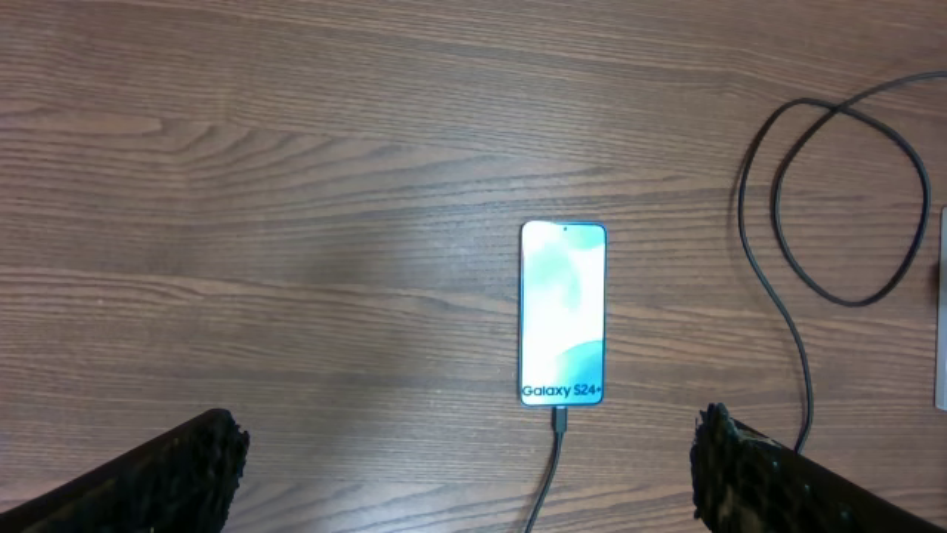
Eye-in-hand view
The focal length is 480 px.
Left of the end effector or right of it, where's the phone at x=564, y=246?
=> Right.
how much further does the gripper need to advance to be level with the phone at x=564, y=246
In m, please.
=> Approximately 0.310 meters.
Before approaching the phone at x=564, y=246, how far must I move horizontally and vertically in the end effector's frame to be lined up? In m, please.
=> 0.077 meters right / 0.094 meters down.
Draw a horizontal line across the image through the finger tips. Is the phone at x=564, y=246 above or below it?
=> Above.
